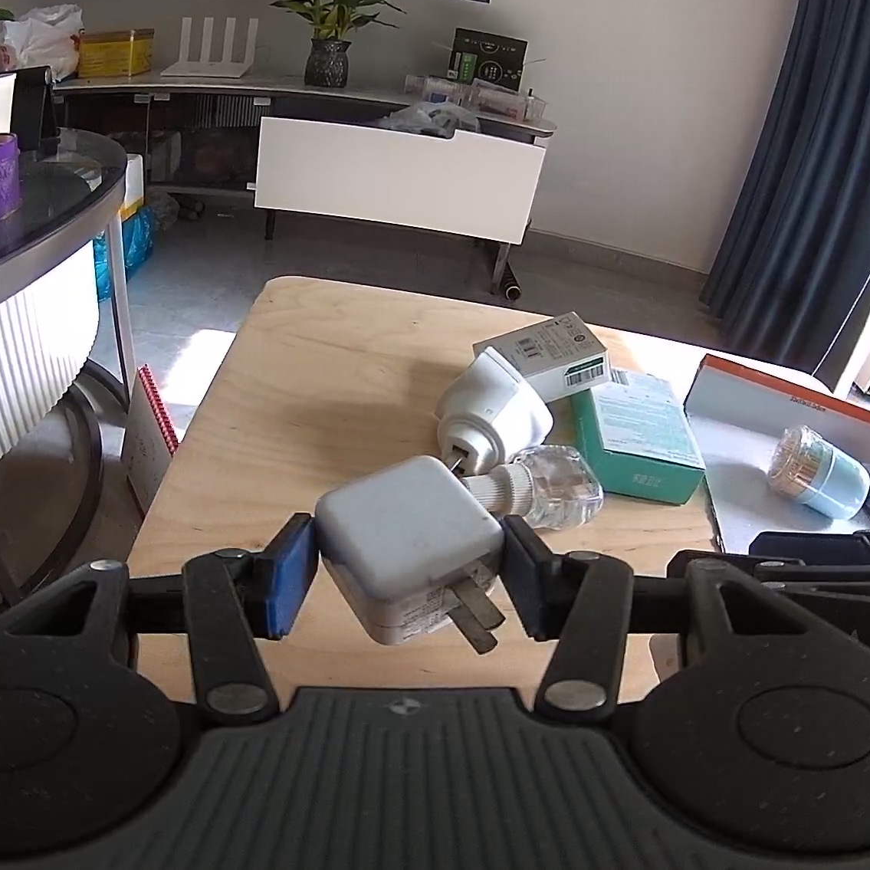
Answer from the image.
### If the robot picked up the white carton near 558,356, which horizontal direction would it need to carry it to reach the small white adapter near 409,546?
left

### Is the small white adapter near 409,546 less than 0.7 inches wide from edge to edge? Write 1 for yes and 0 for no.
0

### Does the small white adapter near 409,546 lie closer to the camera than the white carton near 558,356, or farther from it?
closer

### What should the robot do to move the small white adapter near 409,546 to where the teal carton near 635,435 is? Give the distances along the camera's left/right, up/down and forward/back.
right by 5.0 inches; up by 0.6 inches; forward by 7.0 inches

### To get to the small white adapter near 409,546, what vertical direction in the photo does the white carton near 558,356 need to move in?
down

